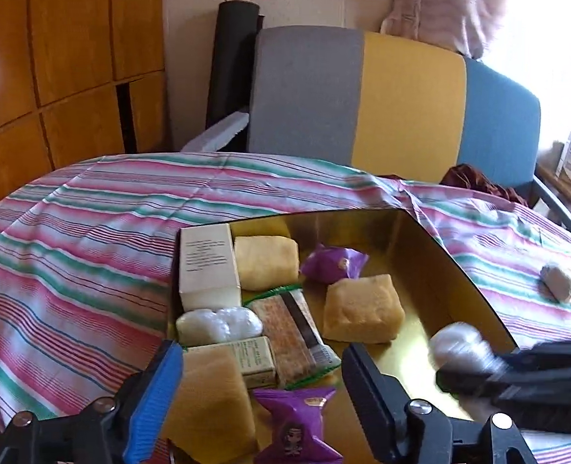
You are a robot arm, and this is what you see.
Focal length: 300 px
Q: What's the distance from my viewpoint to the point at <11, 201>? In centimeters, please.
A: Looks like 46.0cm.
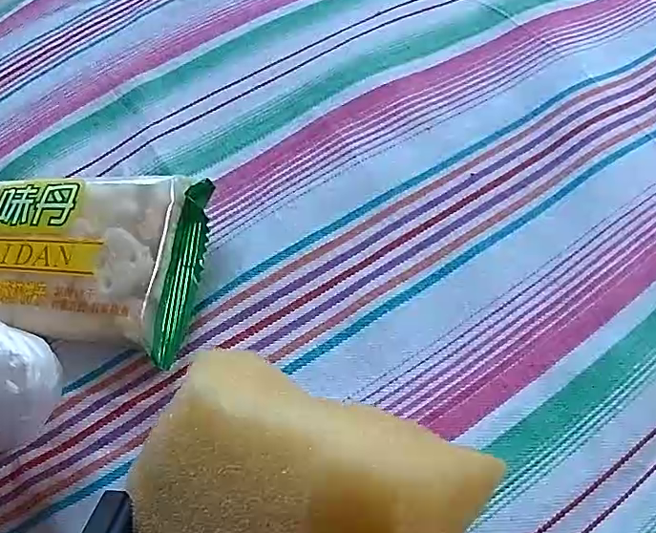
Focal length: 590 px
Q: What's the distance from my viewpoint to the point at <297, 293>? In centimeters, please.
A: Looks like 16.5cm.
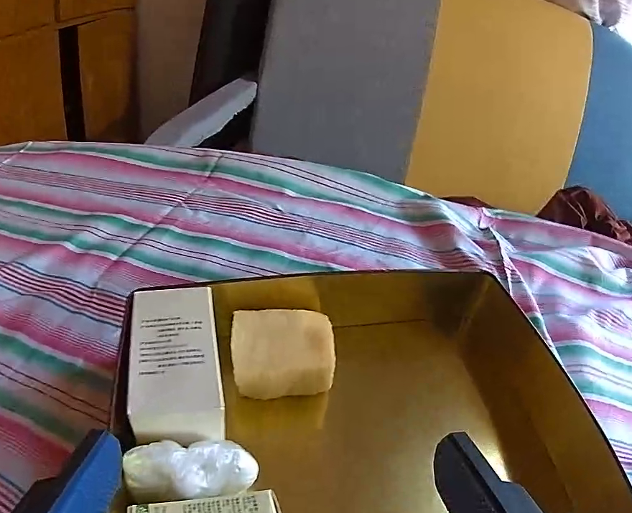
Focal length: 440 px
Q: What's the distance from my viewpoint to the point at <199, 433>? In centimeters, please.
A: Looks like 20.7cm.
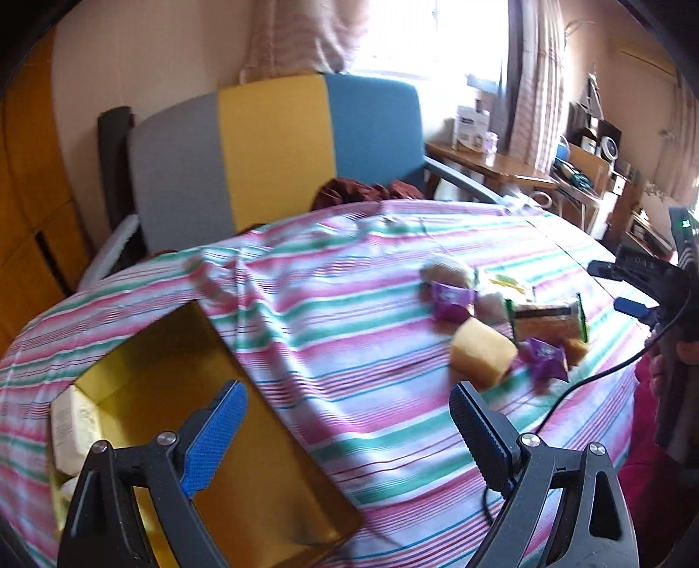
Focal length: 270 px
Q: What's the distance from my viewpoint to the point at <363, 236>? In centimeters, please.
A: Looks like 42.5cm.
